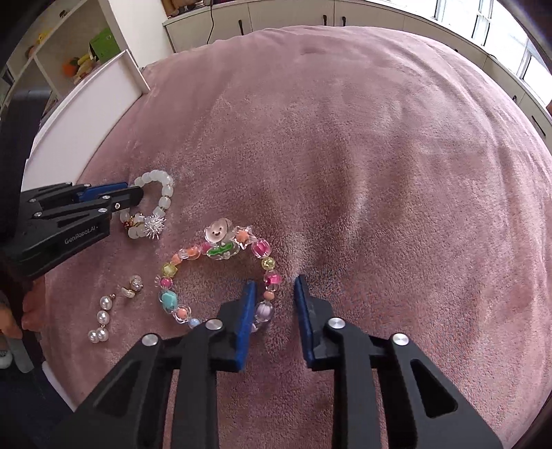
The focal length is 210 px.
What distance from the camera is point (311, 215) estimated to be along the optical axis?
0.128m

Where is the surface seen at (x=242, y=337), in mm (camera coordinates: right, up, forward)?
(-13, -40, 72)

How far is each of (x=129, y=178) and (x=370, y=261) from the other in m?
0.224

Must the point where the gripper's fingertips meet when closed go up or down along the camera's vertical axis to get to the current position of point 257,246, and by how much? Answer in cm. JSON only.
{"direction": "up", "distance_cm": 2.7}

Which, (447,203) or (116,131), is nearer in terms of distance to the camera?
(447,203)

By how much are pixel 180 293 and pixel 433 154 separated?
0.222 m

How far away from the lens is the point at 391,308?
9.7cm

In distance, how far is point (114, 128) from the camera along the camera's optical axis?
0.765 feet

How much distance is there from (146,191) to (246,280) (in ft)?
0.409

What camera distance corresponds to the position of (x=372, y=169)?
13.6 centimetres

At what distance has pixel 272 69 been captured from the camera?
209 mm

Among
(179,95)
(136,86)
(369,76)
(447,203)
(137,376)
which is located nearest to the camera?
(137,376)

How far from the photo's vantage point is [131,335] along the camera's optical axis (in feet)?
0.373

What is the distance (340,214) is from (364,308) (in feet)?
0.188

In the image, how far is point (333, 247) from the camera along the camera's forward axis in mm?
119

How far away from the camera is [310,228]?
0.125m

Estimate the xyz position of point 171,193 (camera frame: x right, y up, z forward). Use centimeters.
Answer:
(-8.4, 3.0, 15.5)

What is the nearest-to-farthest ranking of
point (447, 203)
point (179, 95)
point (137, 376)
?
point (137, 376) → point (447, 203) → point (179, 95)

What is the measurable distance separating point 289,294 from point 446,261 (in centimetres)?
10.1

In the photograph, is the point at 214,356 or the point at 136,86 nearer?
the point at 214,356

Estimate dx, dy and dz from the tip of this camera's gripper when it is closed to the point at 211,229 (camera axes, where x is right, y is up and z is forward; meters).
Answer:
(-0.043, 0.037, 0.002)

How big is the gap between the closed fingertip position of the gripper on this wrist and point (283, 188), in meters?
0.064

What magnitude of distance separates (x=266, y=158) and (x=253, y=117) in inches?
2.17

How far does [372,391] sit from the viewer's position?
41 millimetres

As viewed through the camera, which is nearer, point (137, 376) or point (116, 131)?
point (137, 376)

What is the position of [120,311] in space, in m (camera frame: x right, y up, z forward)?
(-0.121, -0.063, 0.123)

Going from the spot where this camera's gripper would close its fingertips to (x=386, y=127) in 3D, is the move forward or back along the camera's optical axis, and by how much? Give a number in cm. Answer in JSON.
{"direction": "forward", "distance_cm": 2.1}
